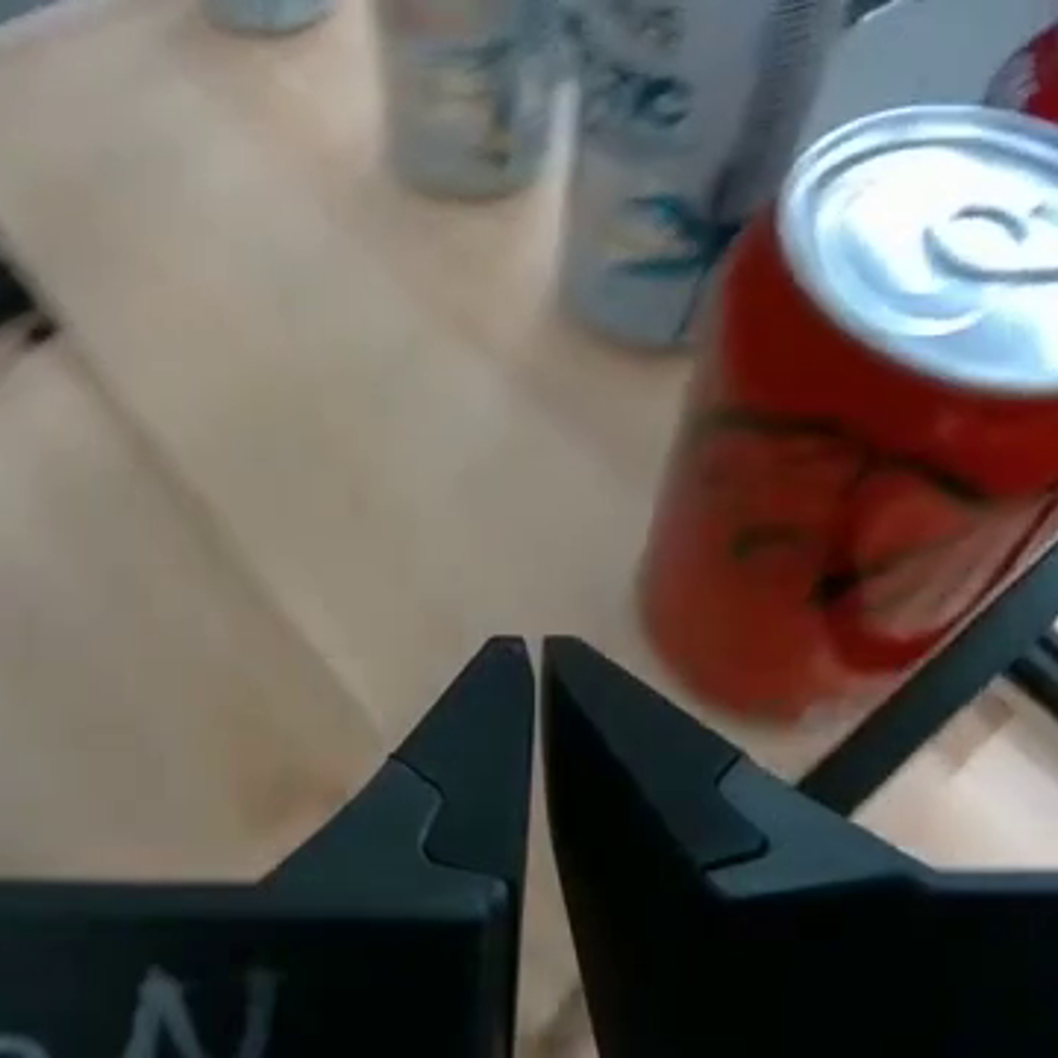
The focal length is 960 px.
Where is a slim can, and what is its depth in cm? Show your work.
Location: (468, 60)
Edge pixels: (386, 98), (551, 98)
Size in the image = 551 - 386 = 165 px
Real size ~ 5.0 cm
Depth = focal length * real size / size in the image = 960 * 5.0 / 165 = 29.1 cm
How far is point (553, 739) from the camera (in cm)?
9.2
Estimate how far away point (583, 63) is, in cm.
22.0
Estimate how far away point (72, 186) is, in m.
0.322
